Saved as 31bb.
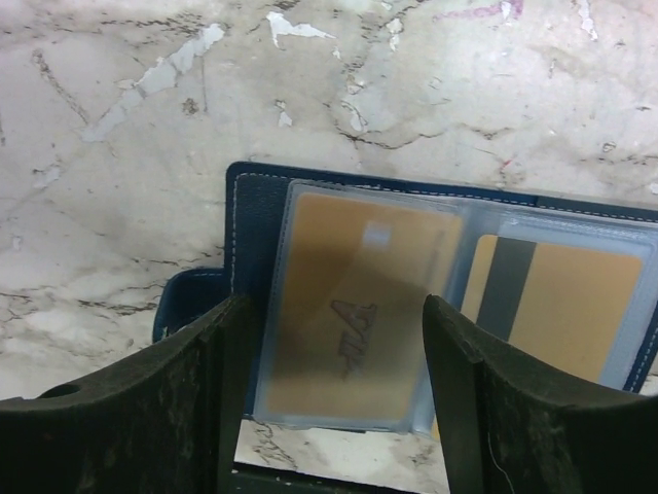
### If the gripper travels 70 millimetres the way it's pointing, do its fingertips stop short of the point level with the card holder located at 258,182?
no

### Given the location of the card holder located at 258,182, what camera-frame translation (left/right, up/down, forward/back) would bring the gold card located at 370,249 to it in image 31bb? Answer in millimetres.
left 37, up 22, back 4

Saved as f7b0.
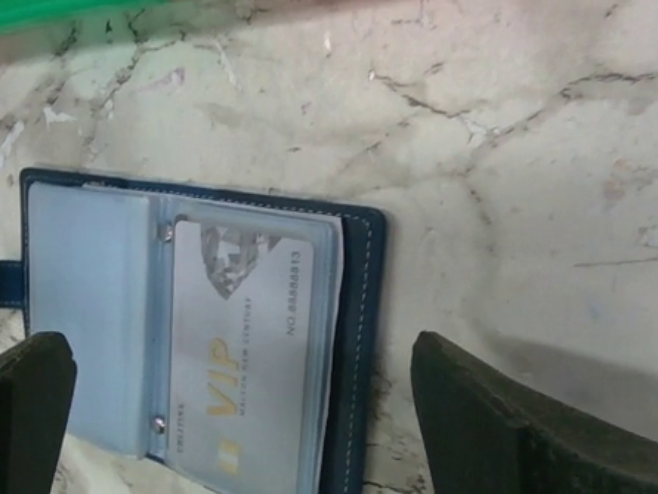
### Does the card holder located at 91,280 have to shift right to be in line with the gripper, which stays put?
yes

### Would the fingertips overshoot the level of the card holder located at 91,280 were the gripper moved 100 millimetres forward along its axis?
yes

